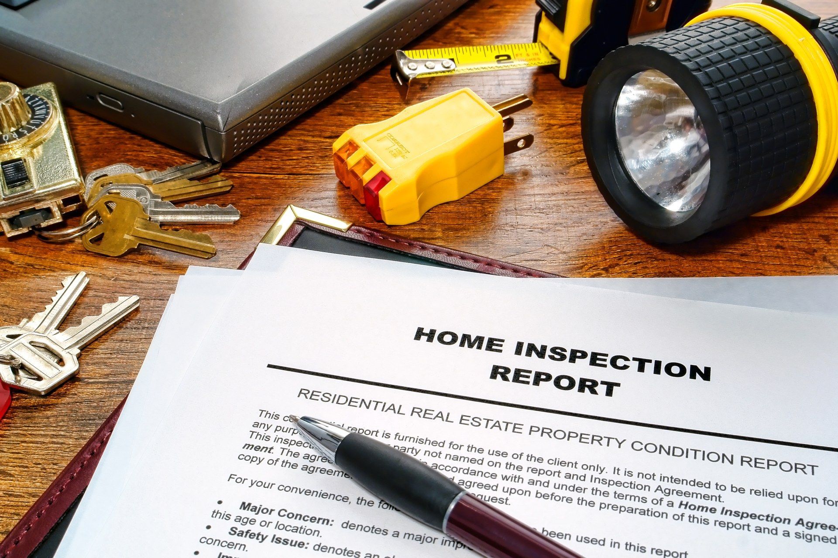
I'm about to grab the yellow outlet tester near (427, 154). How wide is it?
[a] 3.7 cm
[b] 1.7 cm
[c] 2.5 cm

[a]

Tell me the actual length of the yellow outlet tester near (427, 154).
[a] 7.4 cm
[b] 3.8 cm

[a]

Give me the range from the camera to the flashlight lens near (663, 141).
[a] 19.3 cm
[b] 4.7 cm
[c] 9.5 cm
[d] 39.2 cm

[d]

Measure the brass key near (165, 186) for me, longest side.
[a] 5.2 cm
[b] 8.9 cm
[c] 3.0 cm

[a]

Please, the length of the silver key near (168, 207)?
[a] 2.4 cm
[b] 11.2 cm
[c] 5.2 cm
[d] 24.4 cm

[c]

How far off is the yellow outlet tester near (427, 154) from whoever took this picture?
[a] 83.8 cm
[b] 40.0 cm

[b]

